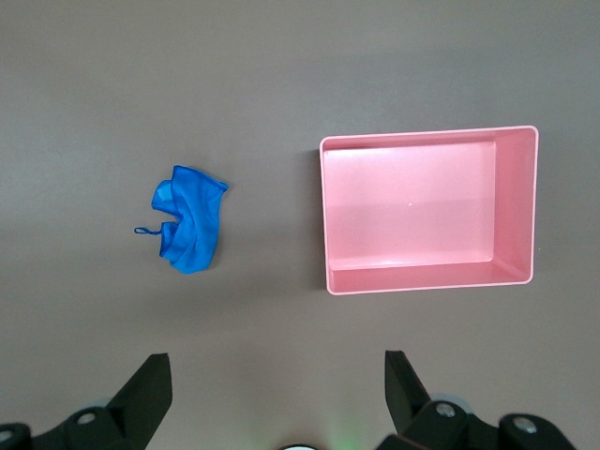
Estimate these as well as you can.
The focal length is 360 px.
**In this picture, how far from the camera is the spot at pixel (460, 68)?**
60.4 cm or so.

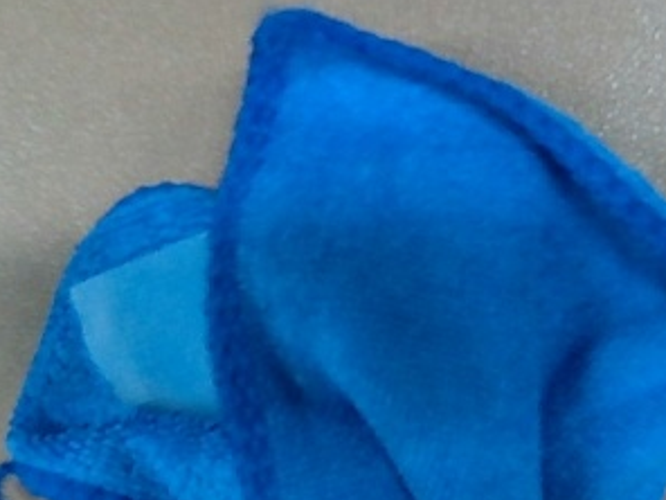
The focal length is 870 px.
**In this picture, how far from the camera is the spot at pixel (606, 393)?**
12.6 cm or so.

